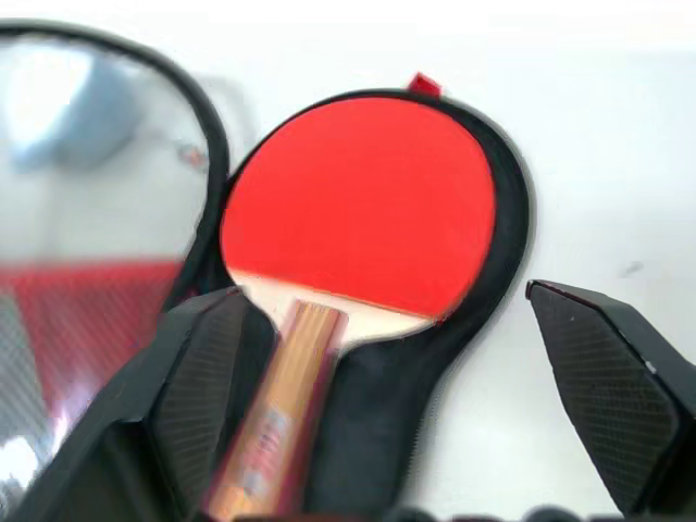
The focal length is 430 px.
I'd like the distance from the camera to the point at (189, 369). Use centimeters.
The distance from the camera to the point at (189, 369) is 7.1 cm.
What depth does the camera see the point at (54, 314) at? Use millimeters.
The point at (54, 314) sits 213 mm from the camera.
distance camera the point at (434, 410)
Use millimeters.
In camera coordinates, the point at (434, 410) has a depth of 203 mm.
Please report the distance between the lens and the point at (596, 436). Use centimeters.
The distance from the camera to the point at (596, 436) is 7.8 cm.
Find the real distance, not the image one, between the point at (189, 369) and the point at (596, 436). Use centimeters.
As the crow flies, the point at (189, 369) to the point at (596, 436) is 7.4 cm.
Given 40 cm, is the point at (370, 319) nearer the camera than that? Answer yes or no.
Yes.
